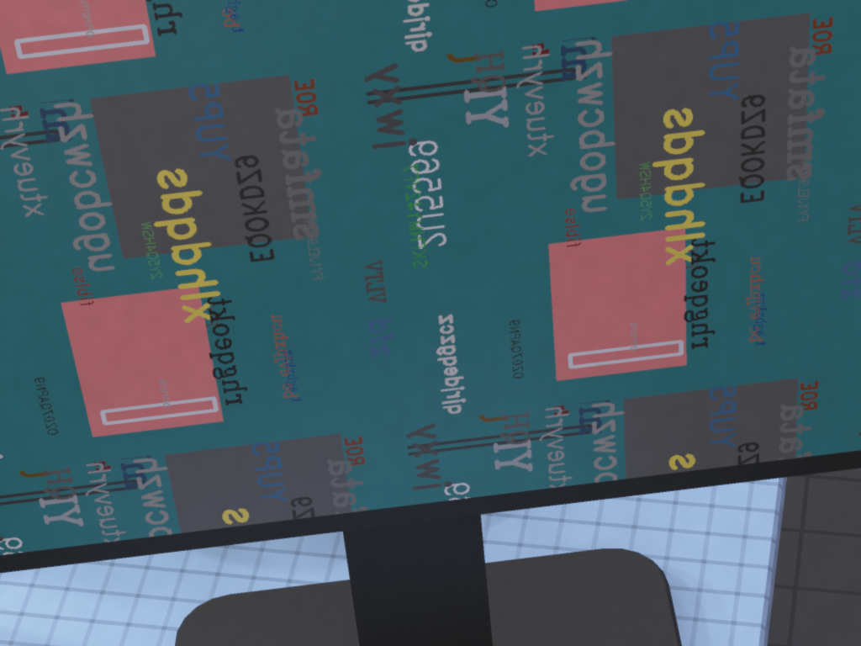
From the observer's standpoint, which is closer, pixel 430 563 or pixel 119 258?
pixel 119 258

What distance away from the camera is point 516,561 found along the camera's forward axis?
1.198m

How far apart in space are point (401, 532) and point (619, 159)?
21.1 cm

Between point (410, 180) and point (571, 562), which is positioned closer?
point (410, 180)

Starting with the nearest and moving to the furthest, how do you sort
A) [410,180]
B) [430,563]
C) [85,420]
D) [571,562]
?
[410,180]
[85,420]
[430,563]
[571,562]

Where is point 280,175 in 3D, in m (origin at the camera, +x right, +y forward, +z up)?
(-0.051, 0.914, 0.050)

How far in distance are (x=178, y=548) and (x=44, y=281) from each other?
151 millimetres

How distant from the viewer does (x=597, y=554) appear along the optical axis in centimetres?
119.8

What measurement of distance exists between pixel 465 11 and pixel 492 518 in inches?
16.01

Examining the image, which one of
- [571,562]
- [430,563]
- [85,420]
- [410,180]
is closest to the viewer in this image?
[410,180]

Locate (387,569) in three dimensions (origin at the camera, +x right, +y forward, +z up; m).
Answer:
(-0.017, 1.077, -0.099)

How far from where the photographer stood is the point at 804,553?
206.1cm

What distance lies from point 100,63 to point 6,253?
0.090 metres

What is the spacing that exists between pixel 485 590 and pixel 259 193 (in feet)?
0.803

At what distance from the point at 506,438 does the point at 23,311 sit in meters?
0.192

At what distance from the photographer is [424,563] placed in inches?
42.39

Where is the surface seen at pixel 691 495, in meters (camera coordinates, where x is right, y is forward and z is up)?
(0.120, 1.232, -0.079)

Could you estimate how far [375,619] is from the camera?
1098 mm

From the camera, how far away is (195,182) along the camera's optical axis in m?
0.912

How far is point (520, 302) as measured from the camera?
0.966 m

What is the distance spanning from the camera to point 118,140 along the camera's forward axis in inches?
35.27

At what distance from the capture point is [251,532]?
103.9 cm

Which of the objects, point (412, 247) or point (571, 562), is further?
point (571, 562)
